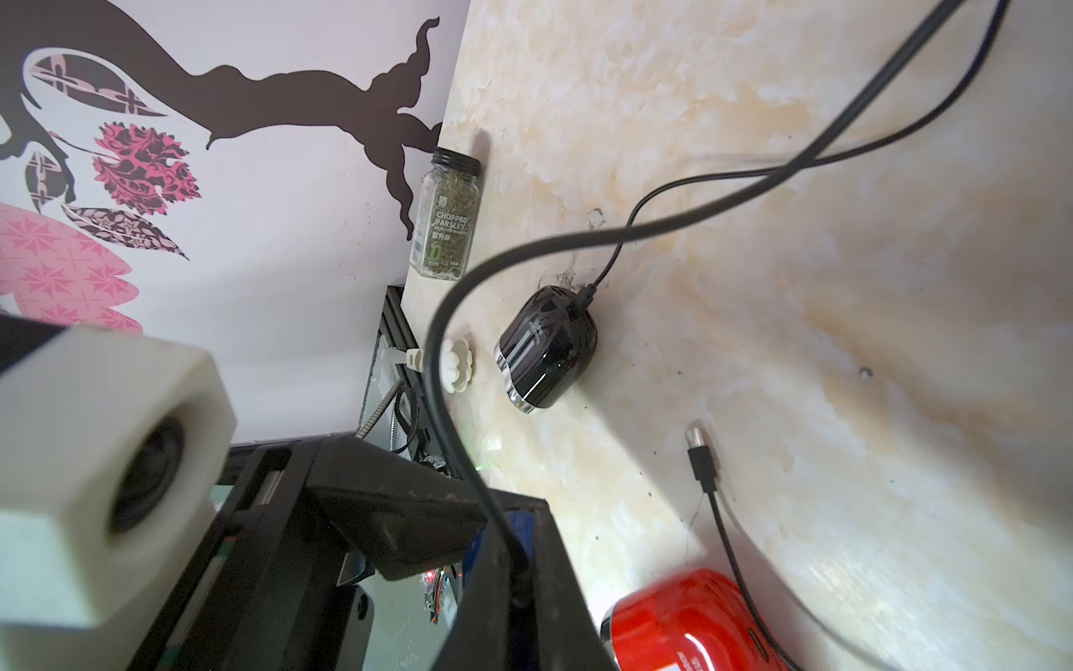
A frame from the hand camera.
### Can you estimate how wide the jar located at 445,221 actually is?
5.3 centimeters

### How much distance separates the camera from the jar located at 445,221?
33.6 centimeters

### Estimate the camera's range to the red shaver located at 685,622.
14.0 centimeters

